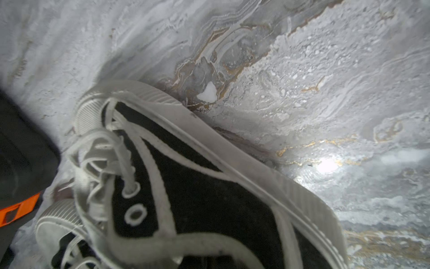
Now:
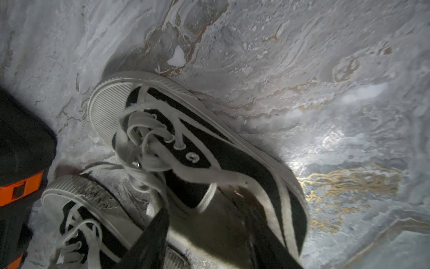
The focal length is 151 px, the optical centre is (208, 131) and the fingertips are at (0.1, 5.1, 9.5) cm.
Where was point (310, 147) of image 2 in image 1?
[343, 202]
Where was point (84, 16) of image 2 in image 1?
[112, 38]
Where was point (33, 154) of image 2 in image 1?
[34, 174]
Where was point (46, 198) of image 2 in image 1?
[42, 226]
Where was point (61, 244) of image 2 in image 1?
out of view
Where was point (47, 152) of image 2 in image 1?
[48, 172]
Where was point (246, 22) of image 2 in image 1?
[287, 69]
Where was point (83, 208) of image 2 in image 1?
[83, 242]
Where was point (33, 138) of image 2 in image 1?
[35, 156]
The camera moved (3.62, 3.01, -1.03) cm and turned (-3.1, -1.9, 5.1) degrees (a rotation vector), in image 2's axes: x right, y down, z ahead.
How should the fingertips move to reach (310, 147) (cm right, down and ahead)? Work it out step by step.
Match in image 1: (343, 202)
Lens distortion: small
Without the rotation = (343, 202) rotated by (3.1, 1.9, -5.1) degrees = (355, 182)
Disparity in x = 355 - 310 = 45 px
Pixels from centre = 355 - 208 = 147 px
Depth = (focal length * move right - pixels from centre * move ahead) / disparity = (151 * 3.62 - 147 * (-1.03)) / 45 = (546.62 - (-151.41)) / 45 = 698.03 / 45 = 15.5 cm
Right of the camera = (x - centre x) * depth / focal length = (310 - 208) * 15.5 / 151 = 10.5 cm
Down from the camera = (y - centre y) * depth / focal length = (147 - 131) * 15.5 / 151 = 1.6 cm
Offset = (right, down, depth) - fingertips = (10.5, 1.6, 15.5) - (0.1, 5.1, 9.5) = (10.4, -3.5, 6.0) cm
Between the fingers? no
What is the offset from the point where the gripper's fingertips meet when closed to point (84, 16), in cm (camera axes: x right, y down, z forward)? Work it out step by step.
Match in image 1: (112, 38)
Lens distortion: small
Without the rotation = (112, 38) rotated by (3.1, 1.9, -5.1) degrees = (108, 37)
Disparity in x = 108 - 84 = 24 px
Pixels from centre = 108 - 208 = -100 px
Depth = (focal length * move right - pixels from centre * move ahead) / disparity = (151 * 3.62 - (-100) * (-1.03)) / 24 = (546.62 - 103) / 24 = 443.62 / 24 = 18.5 cm
Right of the camera: about -15.3 cm
Down from the camera: about -13.2 cm
Offset = (right, down, depth) - fingertips = (-15.3, -13.2, 18.5) - (0.1, 5.1, 9.5) = (-15.4, -18.3, 9.0) cm
Between the fingers? no
